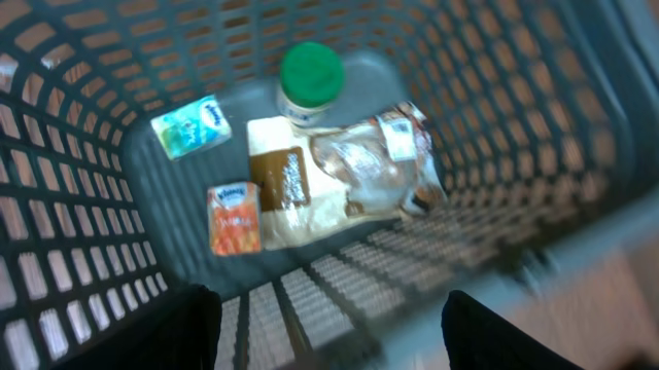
Query: Which side of the green packet at column 193, row 127 needs a block so the green cap at column 312, row 68 can't slide sideways into it, left or right, from the camera's view?
Result: right
Query: Sliding the green cap at column 312, row 68 straight sideways in the image until it meets the green packet at column 193, row 127, which direction would it travel: left or right?
Result: left
Query: Zoomed in at the bottom of this image and scrolling up, which of the green cap at column 312, row 68 or the green packet at column 193, row 127 comes into view first?
Result: the green packet
